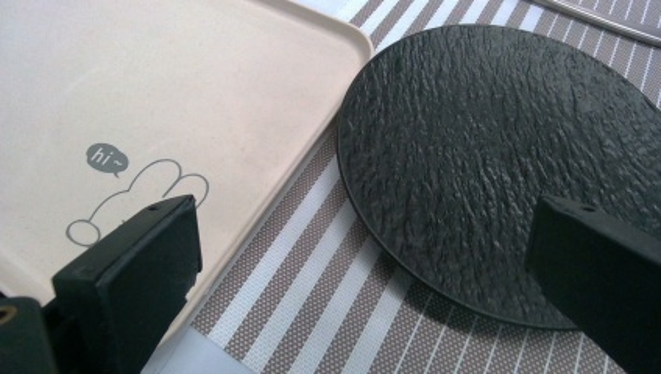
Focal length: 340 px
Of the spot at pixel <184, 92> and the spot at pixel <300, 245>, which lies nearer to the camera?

The spot at pixel <300, 245>

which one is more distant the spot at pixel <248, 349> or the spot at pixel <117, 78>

The spot at pixel <117, 78>

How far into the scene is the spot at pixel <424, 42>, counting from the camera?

Approx. 9.5 inches

